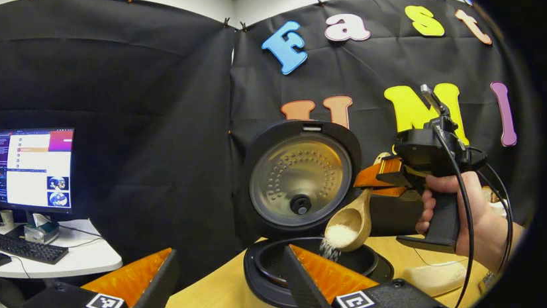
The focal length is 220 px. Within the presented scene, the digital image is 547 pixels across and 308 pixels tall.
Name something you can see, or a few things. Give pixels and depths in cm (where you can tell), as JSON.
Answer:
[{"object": "wooden spoon", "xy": [351, 223]}, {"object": "white desk", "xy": [76, 256], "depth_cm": 29.0}, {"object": "monitor", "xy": [23, 168]}]

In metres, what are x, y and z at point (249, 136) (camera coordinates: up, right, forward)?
(0.097, -0.110, 0.996)

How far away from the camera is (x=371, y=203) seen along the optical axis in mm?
711

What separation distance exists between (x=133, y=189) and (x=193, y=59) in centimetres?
75.6

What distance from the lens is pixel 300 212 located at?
386 mm

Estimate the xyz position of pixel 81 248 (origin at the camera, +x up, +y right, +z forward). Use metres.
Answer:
(-0.295, -0.504, 0.336)

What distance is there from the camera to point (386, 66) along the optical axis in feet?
2.345

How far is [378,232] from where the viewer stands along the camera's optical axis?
70.1 centimetres

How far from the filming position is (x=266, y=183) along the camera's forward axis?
1.208ft

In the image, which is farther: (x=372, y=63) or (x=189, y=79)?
(x=189, y=79)

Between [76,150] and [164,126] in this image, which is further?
[164,126]

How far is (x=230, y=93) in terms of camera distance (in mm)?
1077

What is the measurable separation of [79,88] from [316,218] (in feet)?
2.930

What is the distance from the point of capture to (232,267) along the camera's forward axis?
472 millimetres

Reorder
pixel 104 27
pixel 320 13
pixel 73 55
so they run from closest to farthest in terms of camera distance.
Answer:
pixel 73 55 → pixel 104 27 → pixel 320 13

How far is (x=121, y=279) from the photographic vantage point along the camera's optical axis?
0.072 m

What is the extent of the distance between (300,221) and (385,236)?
1.727ft

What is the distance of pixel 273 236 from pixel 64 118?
0.797 metres
